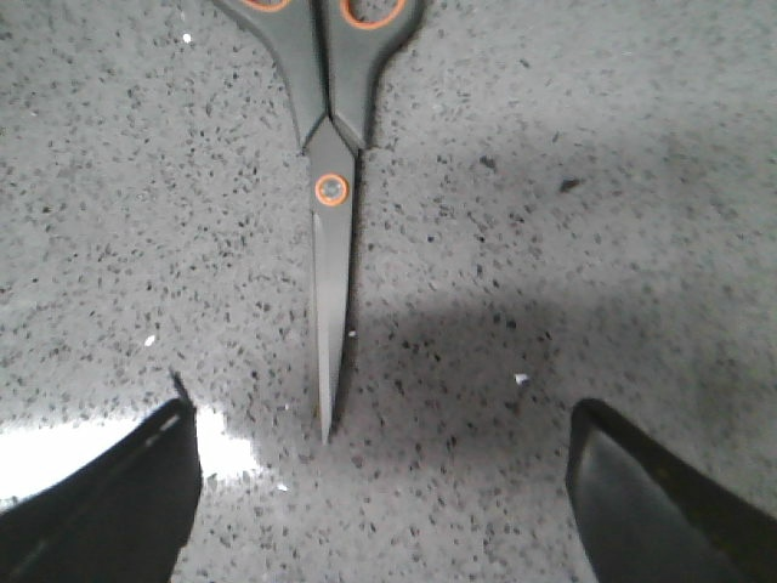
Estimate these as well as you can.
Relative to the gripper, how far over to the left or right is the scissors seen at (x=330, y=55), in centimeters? My estimate is 2.0 cm left.
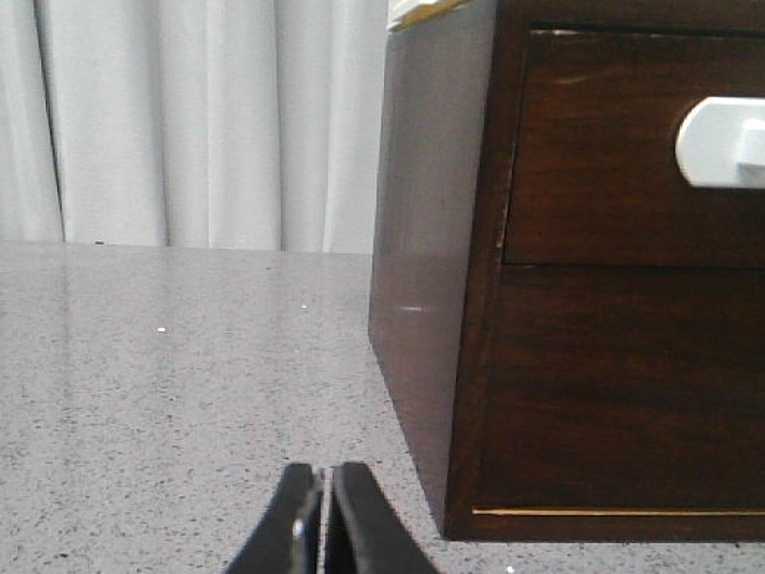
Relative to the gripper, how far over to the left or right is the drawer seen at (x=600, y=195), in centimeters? My estimate is 9.9 cm right.
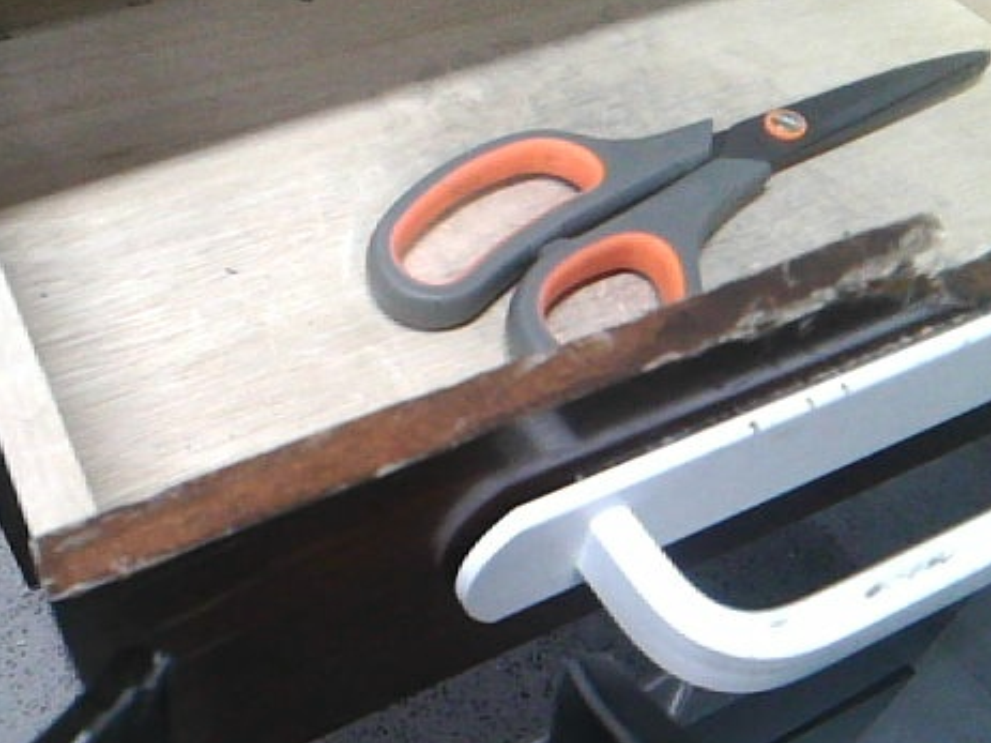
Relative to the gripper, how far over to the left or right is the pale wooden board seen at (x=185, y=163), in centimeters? My estimate is 4.5 cm left.
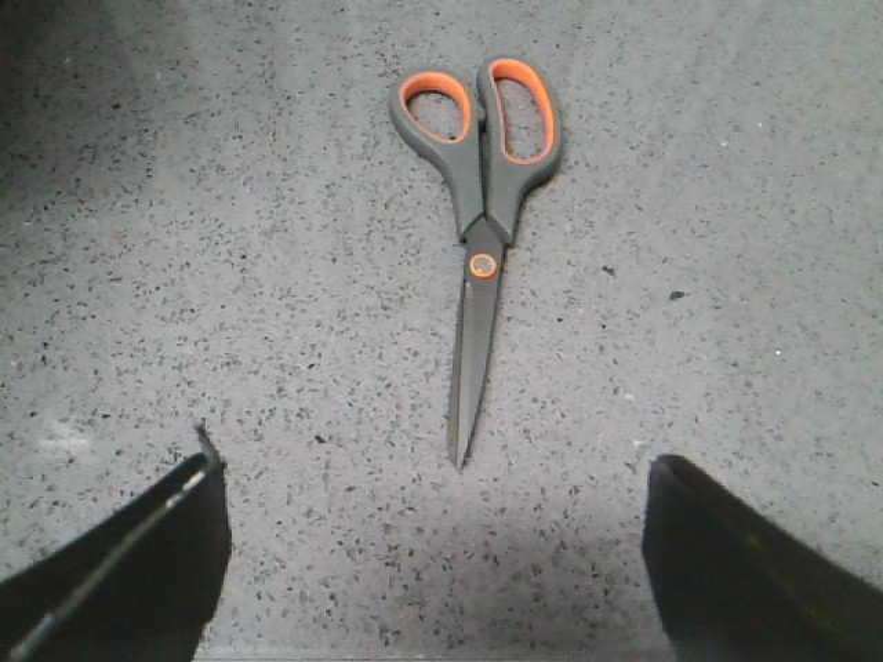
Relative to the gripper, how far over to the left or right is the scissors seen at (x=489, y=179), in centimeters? My estimate is 2.0 cm right.
